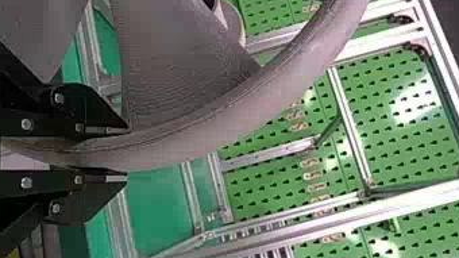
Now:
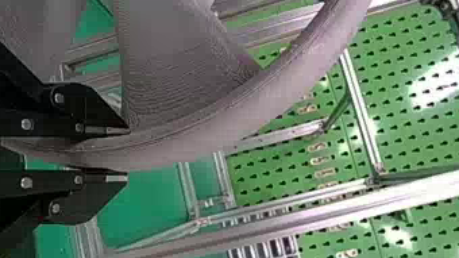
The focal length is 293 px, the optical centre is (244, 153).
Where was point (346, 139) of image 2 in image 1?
[336, 155]
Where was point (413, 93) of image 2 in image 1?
[396, 112]
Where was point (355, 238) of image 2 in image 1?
[347, 249]
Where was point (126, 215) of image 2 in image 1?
[148, 228]
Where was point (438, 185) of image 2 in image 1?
[422, 197]
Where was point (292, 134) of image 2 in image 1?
[285, 150]
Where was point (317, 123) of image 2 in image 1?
[309, 140]
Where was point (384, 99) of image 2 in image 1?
[370, 117]
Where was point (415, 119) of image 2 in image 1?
[399, 136]
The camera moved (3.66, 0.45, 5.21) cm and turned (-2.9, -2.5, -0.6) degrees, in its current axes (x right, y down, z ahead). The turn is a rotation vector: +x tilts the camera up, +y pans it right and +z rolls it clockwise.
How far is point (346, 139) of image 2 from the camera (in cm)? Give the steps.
Match in image 1: (336, 155)
Lens distortion: small
Without the rotation = (336, 155) rotated by (2.9, 2.5, 0.6) degrees = (350, 141)
Shift in x = 350 - 346 = 4 px, too small to triangulate
Estimated depth ≈ 108.1 cm
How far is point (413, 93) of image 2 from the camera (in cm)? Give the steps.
Match in image 1: (396, 112)
Lens distortion: small
Without the rotation = (396, 112) rotated by (2.9, 2.5, 0.6) degrees = (415, 97)
Shift in y = 97 - 93 = 4 px, too small to triangulate
Estimated depth ≈ 107.2 cm
